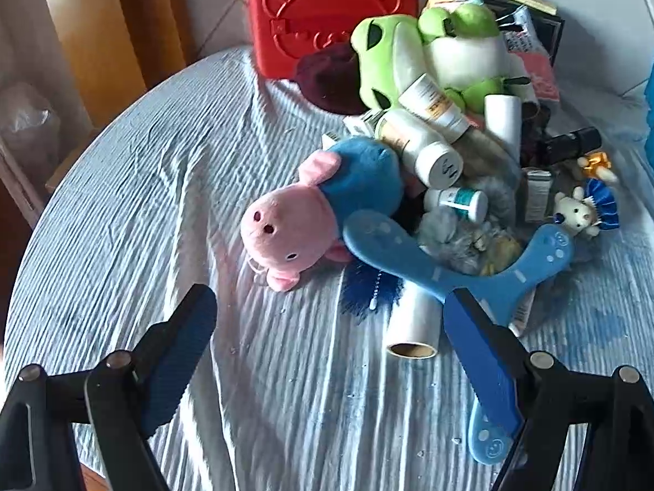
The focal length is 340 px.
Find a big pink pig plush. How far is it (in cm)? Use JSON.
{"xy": [292, 227], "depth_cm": 27.6}
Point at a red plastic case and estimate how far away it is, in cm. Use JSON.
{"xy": [307, 4], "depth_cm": 49.0}
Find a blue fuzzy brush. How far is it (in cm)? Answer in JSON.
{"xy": [366, 288], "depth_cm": 32.2}
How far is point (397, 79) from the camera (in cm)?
38.6
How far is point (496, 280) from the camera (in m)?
0.29
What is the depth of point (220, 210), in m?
0.41
